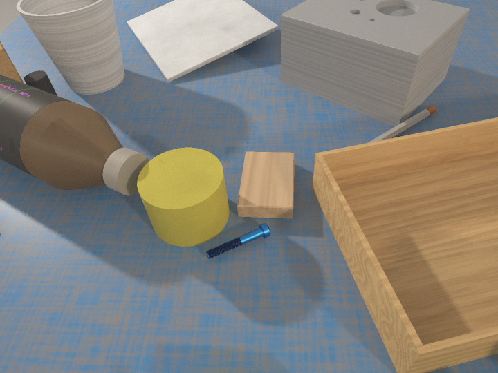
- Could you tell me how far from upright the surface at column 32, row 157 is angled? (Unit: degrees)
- 24 deg
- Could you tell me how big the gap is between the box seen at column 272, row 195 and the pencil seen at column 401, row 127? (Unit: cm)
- 5 centimetres
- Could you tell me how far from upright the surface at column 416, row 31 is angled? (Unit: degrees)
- 90 deg
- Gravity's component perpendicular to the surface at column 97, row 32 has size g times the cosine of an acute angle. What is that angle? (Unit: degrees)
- 82 deg
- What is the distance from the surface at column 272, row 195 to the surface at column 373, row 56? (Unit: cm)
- 14 centimetres
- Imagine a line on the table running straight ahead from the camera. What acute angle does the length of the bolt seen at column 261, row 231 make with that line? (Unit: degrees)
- 68 deg
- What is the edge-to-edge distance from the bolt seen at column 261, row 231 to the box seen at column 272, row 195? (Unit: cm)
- 1 centimetre
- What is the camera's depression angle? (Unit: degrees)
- 47 deg
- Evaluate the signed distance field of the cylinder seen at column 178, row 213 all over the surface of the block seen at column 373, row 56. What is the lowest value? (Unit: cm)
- 15 centimetres
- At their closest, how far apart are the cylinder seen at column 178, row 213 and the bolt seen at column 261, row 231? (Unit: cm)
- 1 centimetre
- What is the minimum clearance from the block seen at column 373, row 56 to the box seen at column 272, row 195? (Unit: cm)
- 9 centimetres
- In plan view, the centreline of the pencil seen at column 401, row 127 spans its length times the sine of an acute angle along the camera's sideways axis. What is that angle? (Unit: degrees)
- 59 deg
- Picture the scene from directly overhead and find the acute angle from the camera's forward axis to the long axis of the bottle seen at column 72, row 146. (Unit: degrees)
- 55 deg
